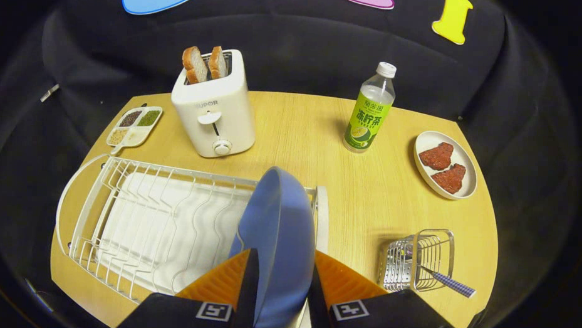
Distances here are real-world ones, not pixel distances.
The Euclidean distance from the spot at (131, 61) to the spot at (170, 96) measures 199 mm.
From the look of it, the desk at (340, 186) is 364 mm from the camera.
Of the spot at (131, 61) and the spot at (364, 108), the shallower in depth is the spot at (364, 108).
